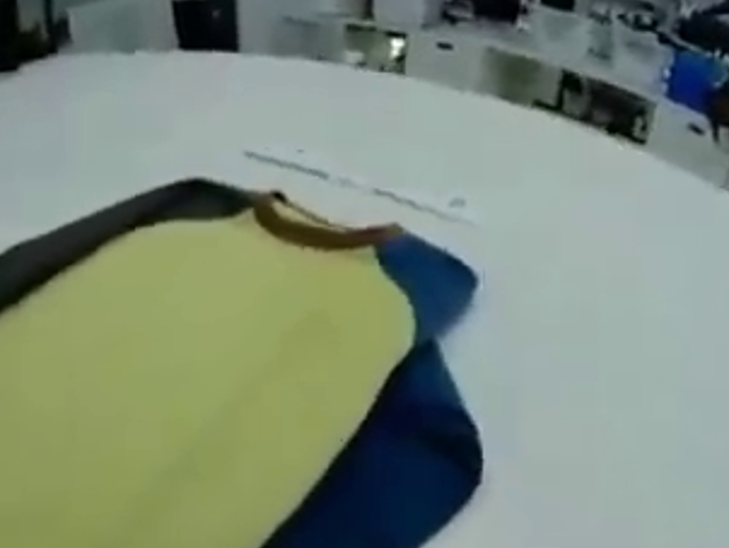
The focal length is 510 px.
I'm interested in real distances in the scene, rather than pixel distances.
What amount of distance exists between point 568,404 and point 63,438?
0.290 meters

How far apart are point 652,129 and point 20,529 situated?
2.317 metres

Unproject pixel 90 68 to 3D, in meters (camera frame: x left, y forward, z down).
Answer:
(0.745, 1.252, -0.639)

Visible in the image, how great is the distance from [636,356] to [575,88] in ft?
14.304

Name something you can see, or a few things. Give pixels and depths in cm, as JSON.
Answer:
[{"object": "white table", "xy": [652, 358], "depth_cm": 33.6}]

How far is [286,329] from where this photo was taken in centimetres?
31.3

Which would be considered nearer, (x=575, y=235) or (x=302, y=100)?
(x=575, y=235)

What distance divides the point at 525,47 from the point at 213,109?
187.6cm

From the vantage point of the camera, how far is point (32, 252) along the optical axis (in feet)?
1.174

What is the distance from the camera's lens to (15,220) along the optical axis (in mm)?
439

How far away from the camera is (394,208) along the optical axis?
19.04 inches

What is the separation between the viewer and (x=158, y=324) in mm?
308

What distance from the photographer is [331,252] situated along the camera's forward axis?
0.393 meters

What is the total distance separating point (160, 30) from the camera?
2.030 meters

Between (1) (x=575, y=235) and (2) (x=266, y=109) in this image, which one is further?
(2) (x=266, y=109)

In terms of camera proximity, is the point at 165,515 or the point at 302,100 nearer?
the point at 165,515

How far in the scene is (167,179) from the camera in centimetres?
51.7

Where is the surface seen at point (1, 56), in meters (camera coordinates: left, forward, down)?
(3.517, 3.994, -2.514)
